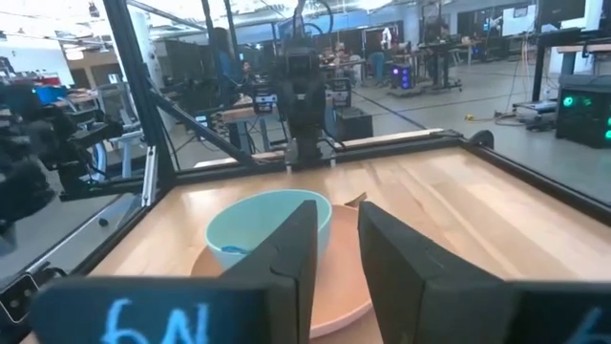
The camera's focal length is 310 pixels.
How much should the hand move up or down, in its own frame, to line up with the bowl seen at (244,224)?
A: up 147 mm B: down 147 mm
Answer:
B
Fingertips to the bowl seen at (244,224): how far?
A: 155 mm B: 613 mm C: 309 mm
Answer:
C
